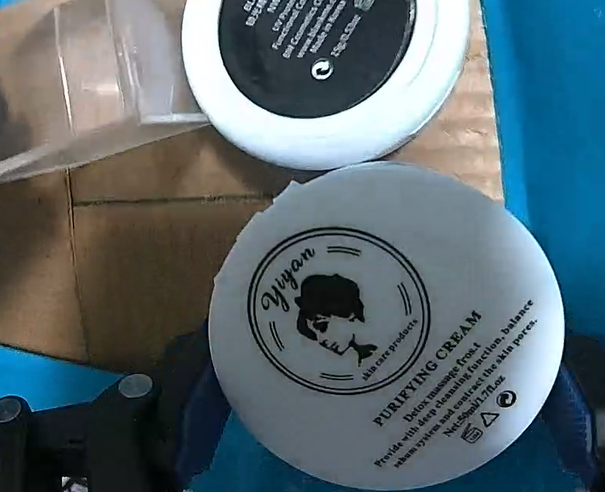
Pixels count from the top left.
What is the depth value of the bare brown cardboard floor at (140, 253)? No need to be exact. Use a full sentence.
Looking through the camera, the bare brown cardboard floor at (140, 253) is about 16 cm away.
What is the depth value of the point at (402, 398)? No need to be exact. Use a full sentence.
Looking through the camera, the point at (402, 398) is about 8 cm away.
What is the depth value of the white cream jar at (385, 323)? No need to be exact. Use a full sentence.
Looking through the camera, the white cream jar at (385, 323) is about 8 cm away.
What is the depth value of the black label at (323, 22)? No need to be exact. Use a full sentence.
Looking through the camera, the black label at (323, 22) is about 10 cm away.
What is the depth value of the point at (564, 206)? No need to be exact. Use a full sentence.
Looking through the camera, the point at (564, 206) is about 10 cm away.
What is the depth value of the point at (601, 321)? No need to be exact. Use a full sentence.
Looking through the camera, the point at (601, 321) is about 10 cm away.
